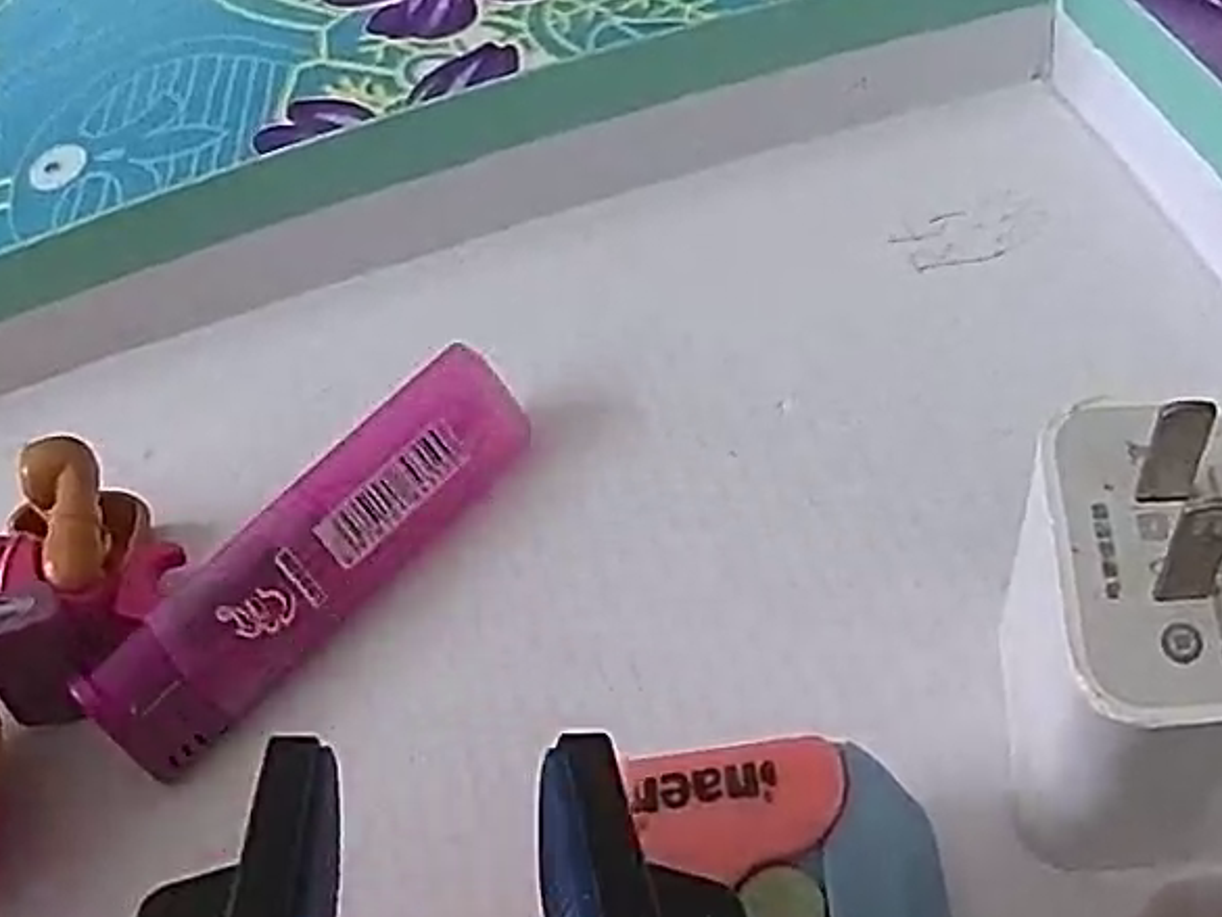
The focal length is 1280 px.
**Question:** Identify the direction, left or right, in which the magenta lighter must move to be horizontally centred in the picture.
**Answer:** right

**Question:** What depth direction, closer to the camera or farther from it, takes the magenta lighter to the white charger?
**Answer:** closer

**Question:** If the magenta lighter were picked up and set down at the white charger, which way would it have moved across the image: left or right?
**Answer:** right

